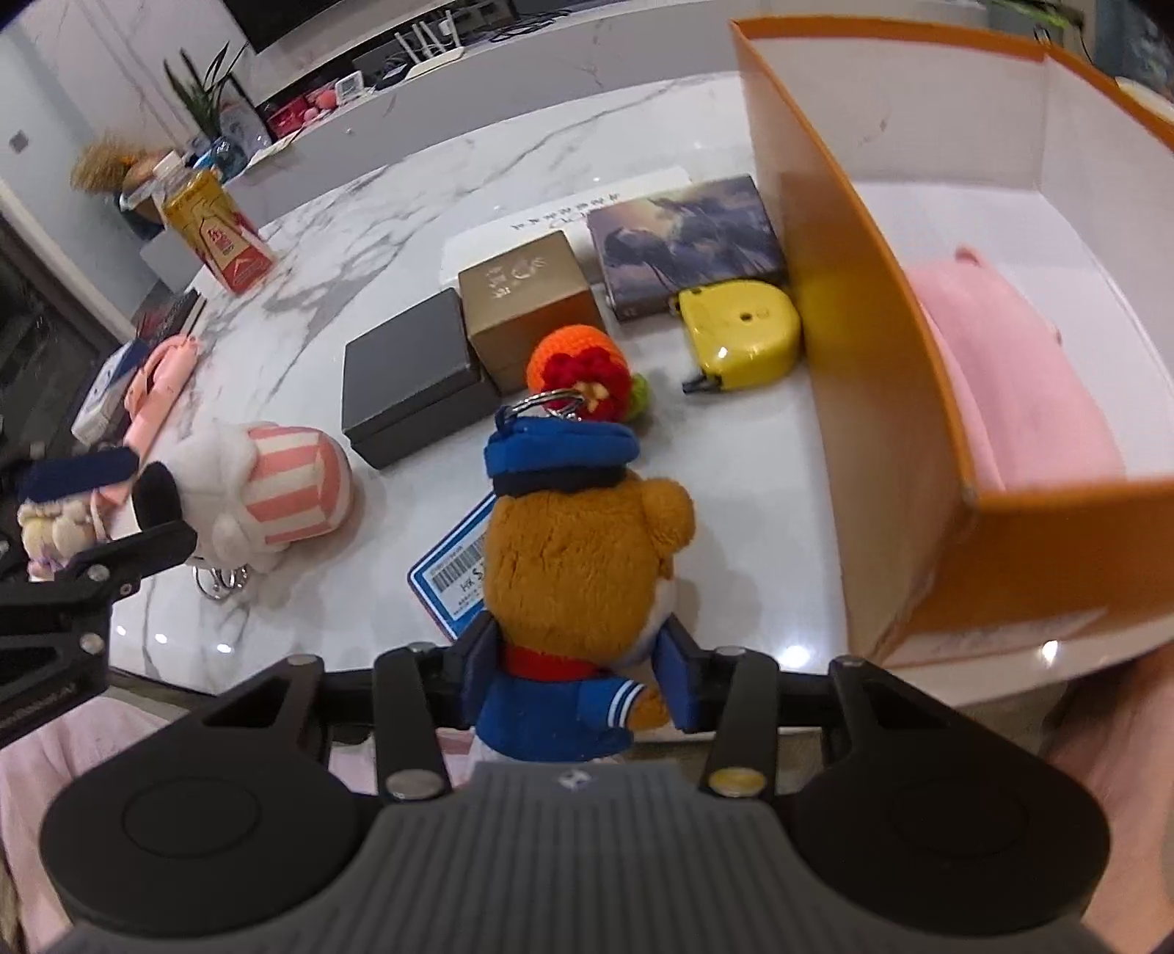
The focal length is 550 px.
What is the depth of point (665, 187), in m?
0.261
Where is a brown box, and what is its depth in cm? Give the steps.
Pixel: (532, 289)
Opposite edges: (469, 340), (589, 288)
Apparent span = sqrt((589 - 469)^2 + (340 - 288)^2) = 131 px
Actual span ≈ 5.5 cm
Depth = focal length * actual span / apparent span = 550 * 5.5 / 131 = 23.1 cm
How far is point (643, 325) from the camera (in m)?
0.252
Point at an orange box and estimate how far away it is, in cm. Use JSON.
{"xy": [902, 144], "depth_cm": 23.2}
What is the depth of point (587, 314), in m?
0.225
